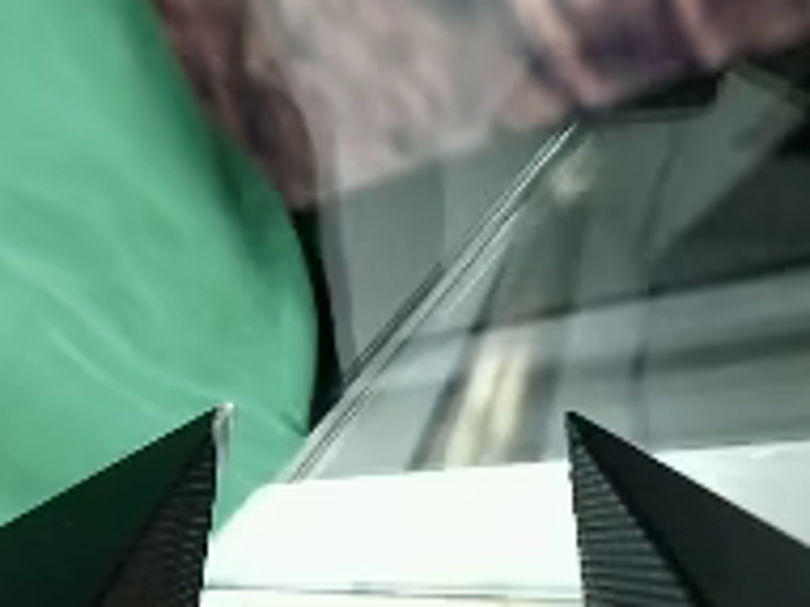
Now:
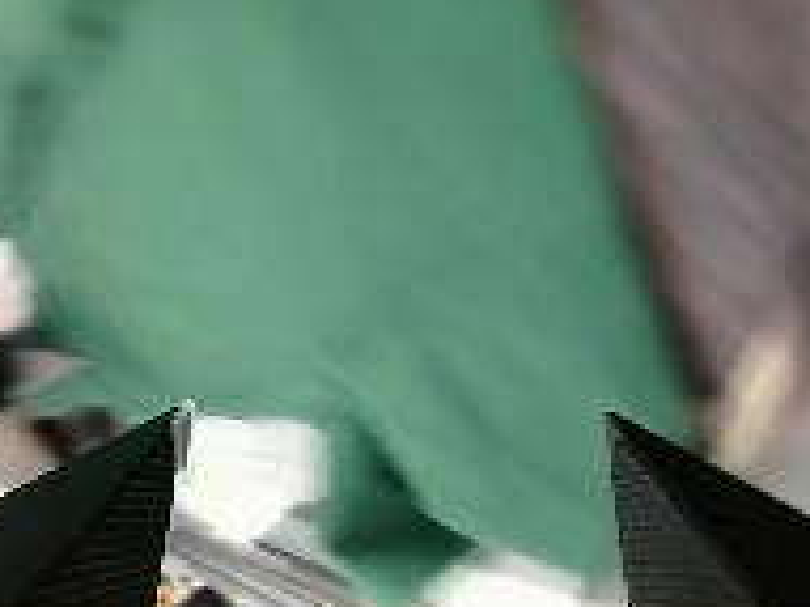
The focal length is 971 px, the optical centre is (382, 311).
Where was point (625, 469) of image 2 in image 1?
on the gripper
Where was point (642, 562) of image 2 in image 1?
on the gripper
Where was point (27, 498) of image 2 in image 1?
on the gripper
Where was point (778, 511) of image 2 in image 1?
on the gripper
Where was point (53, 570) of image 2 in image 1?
on the gripper
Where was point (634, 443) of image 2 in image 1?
on the gripper
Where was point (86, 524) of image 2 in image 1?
on the gripper
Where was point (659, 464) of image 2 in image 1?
on the gripper
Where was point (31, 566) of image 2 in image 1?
on the gripper
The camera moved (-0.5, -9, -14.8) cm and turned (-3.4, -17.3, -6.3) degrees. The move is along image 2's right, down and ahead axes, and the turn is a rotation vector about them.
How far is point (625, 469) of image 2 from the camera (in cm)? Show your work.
Same point in image 1: it moves with the camera, so can't triangulate
Estimated depth: about 15.4 cm
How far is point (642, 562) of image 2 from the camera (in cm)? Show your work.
Same point in image 1: it moves with the camera, so can't triangulate
Estimated depth: about 14.8 cm
